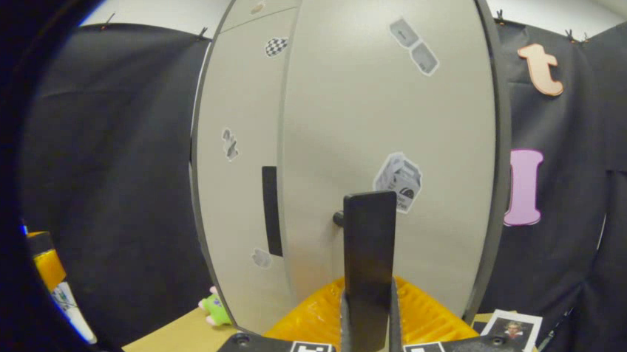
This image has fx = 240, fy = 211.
depth of the point at (438, 204)
Report lengths in cm. A rough figure will do. Just the number.
=> 23
Which has the lower depth value, the point at (221, 263) or the point at (506, 161)?
=> point at (506, 161)
So how far away from us is the point at (516, 38) in this picture, in cm? A rough figure will do. Just the number.
=> 53
